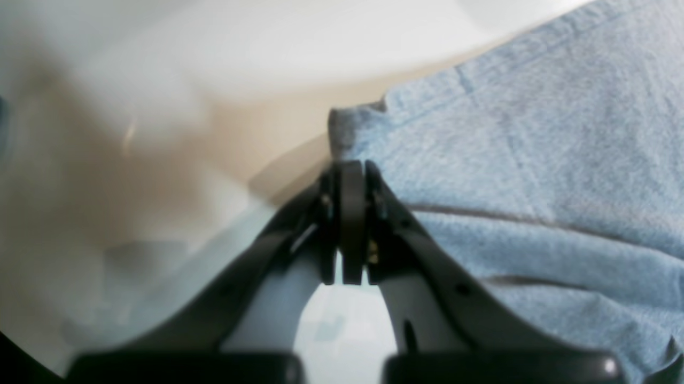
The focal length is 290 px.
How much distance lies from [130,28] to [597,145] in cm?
35.0

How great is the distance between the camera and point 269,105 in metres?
0.213

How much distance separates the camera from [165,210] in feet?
0.666

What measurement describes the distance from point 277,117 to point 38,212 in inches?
6.96

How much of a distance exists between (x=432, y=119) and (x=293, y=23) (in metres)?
0.127

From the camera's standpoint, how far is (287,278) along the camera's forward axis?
8.0 centimetres

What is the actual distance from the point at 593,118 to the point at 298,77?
0.718 feet

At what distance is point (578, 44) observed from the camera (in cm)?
21.9

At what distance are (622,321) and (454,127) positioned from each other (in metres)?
0.175

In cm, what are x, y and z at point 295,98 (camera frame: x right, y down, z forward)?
(-3.9, -7.1, 21.5)

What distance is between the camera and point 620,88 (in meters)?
0.214

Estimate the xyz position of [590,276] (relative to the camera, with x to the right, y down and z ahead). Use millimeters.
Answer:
(166, 56, 197)

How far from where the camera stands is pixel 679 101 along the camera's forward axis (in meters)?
0.218

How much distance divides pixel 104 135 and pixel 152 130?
0.108 feet

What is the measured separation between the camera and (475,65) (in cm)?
21.0

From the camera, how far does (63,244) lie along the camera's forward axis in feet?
0.643

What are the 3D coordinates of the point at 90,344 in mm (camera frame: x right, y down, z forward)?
(-173, 101, 192)

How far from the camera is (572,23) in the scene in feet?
0.733
